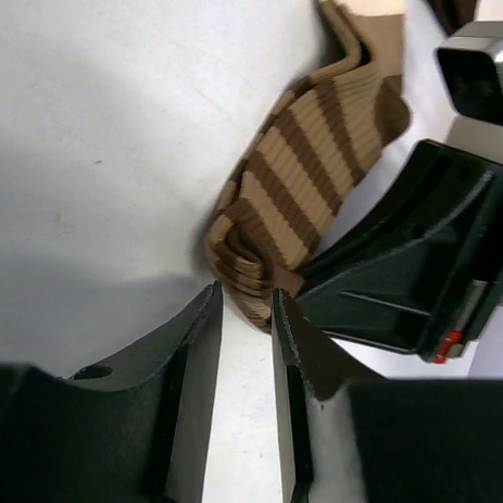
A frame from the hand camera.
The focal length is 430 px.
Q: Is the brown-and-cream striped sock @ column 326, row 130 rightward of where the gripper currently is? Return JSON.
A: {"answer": true}
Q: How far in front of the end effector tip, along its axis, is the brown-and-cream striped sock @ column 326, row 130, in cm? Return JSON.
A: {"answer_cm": 9.2}
